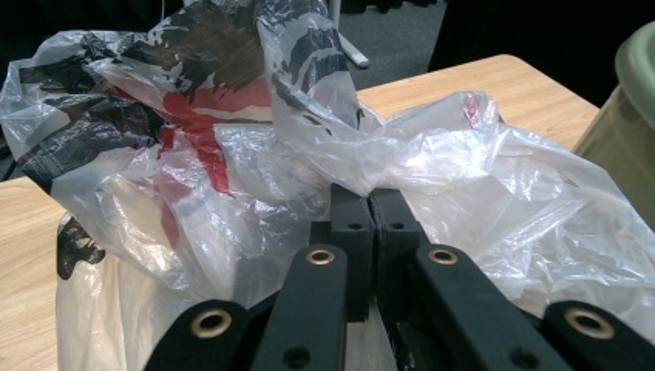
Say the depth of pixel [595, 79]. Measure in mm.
Approximately 1010 mm.
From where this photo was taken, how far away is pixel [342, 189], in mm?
Approximately 106 mm.
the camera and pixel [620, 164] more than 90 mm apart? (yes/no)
Yes.
